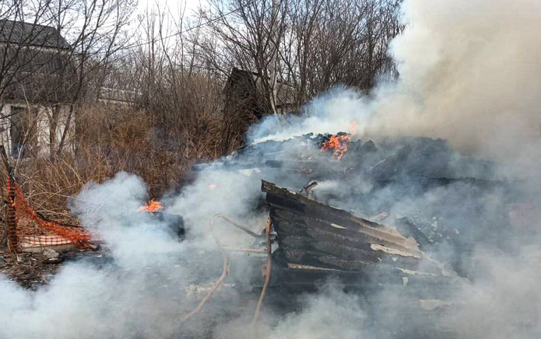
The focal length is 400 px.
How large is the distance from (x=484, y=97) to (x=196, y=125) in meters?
8.01

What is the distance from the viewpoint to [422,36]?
669 cm

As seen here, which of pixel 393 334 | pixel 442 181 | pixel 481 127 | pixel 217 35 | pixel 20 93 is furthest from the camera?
pixel 217 35

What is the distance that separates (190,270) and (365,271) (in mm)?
2273

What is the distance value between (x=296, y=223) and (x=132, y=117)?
930cm

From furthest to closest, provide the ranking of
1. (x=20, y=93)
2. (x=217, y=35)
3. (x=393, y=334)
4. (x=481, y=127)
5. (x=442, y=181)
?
(x=217, y=35) > (x=20, y=93) > (x=481, y=127) > (x=442, y=181) > (x=393, y=334)

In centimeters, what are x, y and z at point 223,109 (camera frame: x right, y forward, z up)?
(-140, 1215, 179)

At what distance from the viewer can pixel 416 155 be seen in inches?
215

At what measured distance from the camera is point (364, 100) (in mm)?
9422

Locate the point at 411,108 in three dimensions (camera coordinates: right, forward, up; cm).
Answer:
(235, 673, 101)

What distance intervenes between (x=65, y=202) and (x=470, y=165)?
6.66 metres

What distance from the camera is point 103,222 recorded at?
6719mm

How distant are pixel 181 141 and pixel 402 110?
644 centimetres

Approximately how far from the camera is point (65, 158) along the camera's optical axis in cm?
821

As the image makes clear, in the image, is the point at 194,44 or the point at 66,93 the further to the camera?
the point at 194,44

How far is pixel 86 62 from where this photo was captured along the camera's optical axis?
1097 cm

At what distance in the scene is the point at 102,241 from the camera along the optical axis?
6219mm

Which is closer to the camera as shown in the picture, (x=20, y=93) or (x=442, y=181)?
(x=442, y=181)

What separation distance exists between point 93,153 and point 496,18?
804cm

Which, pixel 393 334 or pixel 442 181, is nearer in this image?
pixel 393 334

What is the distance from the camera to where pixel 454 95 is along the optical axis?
6.11 meters

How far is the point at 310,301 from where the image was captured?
12.6ft

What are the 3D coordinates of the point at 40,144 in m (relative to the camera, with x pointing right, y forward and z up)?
(-4.69, 8.26, 0.52)
